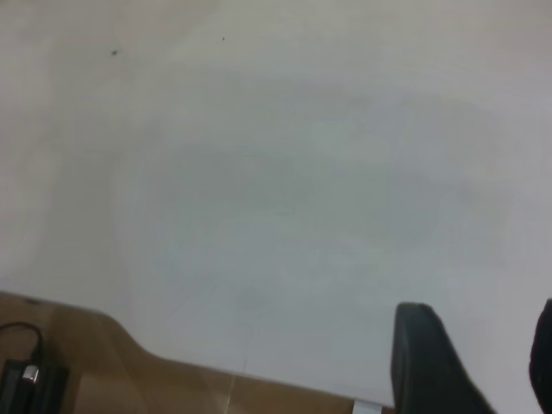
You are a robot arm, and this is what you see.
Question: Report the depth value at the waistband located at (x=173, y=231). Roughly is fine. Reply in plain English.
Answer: I can't see the waistband here.

Question: What distance separates the surface at (x=527, y=145) from the camera? Roughly is fine. Reply in plain English.
Answer: In camera coordinates, the surface at (x=527, y=145) has a depth of 467 mm.

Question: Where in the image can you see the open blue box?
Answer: This photo doesn't show any open blue box.

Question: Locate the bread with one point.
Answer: No bread in view, so I can't say.

Question: The surface at (x=272, y=325) is how far from the camera? Roughly is fine. Reply in plain English.
Answer: From where the picture was taken, the surface at (x=272, y=325) is about 413 mm away.

Question: What's the distance from my viewpoint to the brown floor strip located at (x=103, y=361)? Roughly is fine. Reply in plain English.
Answer: The range from the camera to the brown floor strip located at (x=103, y=361) is 1266 mm.

